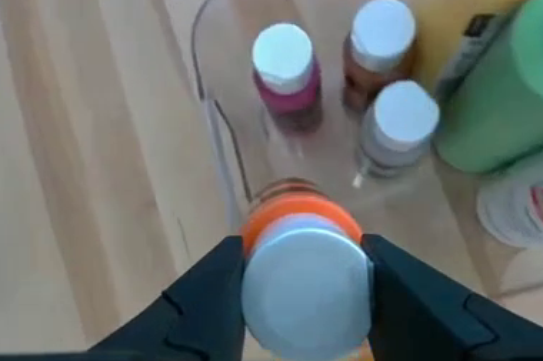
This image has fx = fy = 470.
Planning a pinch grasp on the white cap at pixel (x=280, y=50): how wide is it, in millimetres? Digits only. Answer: 27
